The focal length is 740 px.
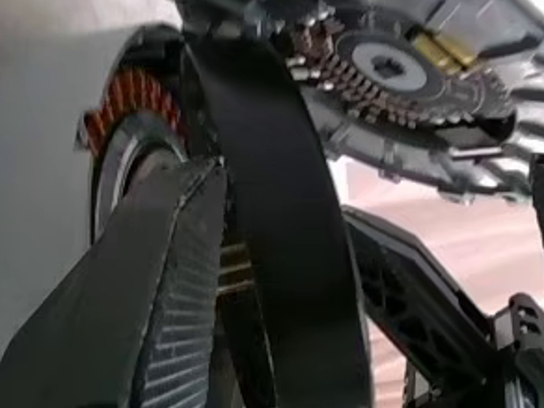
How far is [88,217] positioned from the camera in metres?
0.108

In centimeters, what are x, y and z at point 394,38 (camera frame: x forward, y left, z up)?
(11.9, -2.0, 2.8)

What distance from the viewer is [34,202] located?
0.356 ft

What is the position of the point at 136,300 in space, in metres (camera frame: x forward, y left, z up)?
(0.070, 0.012, -0.009)

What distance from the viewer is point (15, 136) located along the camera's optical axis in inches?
4.41

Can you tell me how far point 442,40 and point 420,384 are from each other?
0.181 m

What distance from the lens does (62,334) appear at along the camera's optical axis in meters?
0.068

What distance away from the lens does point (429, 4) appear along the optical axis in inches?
4.00

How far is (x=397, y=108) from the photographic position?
15.1 cm

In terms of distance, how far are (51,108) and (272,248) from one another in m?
0.041

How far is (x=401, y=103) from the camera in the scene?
0.148 meters

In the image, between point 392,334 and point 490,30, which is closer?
point 490,30

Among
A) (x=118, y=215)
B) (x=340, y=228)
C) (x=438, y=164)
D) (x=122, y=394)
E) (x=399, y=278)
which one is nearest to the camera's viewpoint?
(x=122, y=394)

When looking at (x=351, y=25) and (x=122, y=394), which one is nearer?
(x=122, y=394)

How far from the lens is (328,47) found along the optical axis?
0.136 meters

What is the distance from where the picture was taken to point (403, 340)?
255 millimetres

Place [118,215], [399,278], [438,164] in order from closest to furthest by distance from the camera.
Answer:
[118,215] < [438,164] < [399,278]

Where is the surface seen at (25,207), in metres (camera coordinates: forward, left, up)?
(0.108, 0.036, 0.000)

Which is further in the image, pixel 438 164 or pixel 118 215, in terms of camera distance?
pixel 438 164

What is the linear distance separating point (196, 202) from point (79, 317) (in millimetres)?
31

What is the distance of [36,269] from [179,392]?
0.038m

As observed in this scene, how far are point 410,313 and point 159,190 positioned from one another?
16.9 cm
